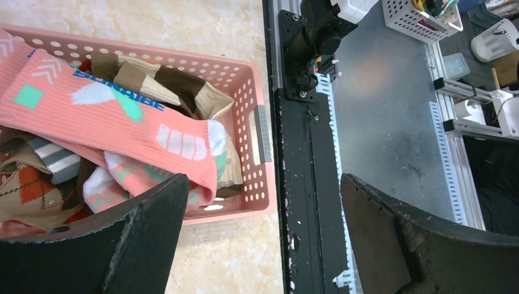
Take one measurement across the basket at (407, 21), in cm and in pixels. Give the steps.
Actual span: about 21.9 cm
Edge pixels: (384, 18), (462, 26)
Span in the image = sqrt((462 - 384)^2 + (26 - 18)^2) = 78 px
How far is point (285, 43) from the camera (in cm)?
51.6
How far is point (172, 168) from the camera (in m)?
0.273
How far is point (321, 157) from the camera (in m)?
0.491
